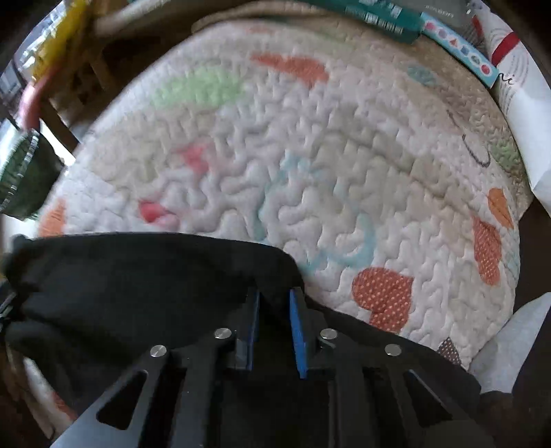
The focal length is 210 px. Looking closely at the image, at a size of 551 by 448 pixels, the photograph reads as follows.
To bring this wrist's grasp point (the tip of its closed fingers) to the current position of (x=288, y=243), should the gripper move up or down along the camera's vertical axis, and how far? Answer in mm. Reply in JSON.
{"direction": "up", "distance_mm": 32}

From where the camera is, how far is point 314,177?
0.159 meters

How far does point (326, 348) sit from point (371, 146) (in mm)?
175

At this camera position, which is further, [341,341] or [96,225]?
[96,225]

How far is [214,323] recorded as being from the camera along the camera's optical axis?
0.373 feet

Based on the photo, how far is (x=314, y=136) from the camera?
6.56 inches

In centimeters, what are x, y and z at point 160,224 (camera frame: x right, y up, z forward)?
(-7.7, 0.9, 13.2)

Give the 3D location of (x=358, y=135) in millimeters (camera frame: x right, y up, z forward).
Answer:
(80, 94, 169)

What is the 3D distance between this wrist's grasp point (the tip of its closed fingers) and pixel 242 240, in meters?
0.042

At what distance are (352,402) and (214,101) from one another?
0.220m

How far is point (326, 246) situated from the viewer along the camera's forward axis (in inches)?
5.85

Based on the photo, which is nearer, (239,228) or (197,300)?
(197,300)

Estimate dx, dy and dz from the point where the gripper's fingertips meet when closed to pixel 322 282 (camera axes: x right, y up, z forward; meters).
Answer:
(0.034, 0.005, 0.014)

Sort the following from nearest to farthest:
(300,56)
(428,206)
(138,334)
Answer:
(138,334) < (428,206) < (300,56)

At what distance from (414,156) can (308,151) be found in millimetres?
111

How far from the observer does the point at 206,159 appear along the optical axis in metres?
0.147

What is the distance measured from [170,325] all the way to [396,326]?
0.164 m

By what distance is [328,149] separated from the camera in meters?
0.166

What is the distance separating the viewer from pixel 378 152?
0.169 m

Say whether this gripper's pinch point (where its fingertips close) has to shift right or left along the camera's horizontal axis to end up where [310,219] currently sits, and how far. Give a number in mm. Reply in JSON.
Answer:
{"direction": "right", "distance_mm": 26}

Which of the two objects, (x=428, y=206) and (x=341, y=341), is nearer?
(x=341, y=341)

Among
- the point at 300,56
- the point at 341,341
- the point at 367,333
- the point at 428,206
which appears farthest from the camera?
the point at 300,56

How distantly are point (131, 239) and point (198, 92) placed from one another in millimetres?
150

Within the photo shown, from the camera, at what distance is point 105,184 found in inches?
5.18

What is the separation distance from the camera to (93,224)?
0.124 metres

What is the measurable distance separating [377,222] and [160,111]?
0.712ft

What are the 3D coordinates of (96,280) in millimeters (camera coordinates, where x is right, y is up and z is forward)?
(-124, -30, 108)
